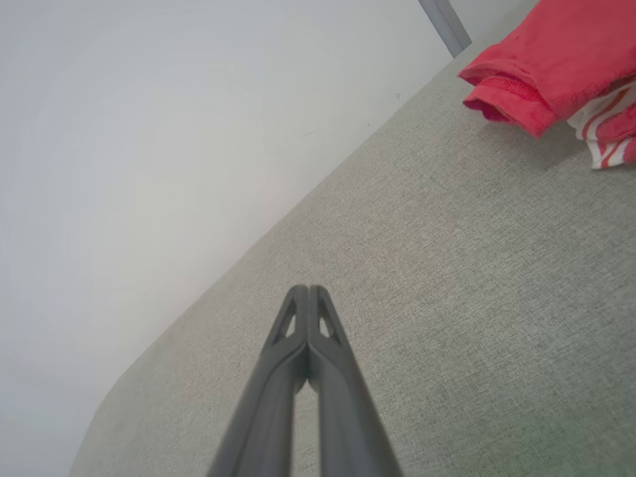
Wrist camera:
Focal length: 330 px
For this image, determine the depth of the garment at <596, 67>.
149 millimeters
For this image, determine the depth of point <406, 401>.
176 millimeters
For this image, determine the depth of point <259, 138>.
559 millimeters
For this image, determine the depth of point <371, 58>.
525 millimeters
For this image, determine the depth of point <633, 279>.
139 millimeters
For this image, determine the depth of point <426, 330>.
190 millimeters
